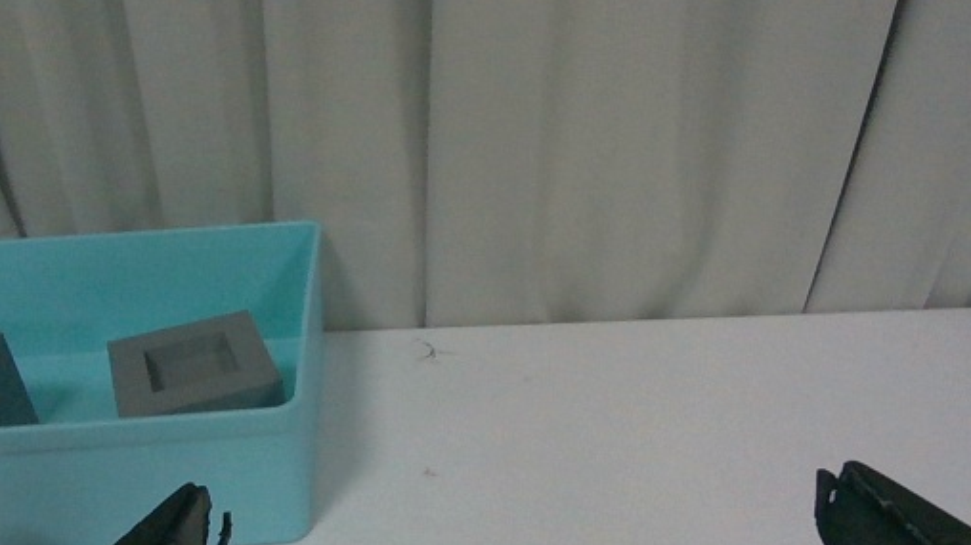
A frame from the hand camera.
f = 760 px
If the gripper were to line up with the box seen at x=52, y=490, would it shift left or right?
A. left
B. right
A. left
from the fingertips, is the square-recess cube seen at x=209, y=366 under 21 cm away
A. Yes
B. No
B. No
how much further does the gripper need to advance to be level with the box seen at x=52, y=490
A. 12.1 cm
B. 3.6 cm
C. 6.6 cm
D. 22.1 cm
D. 22.1 cm
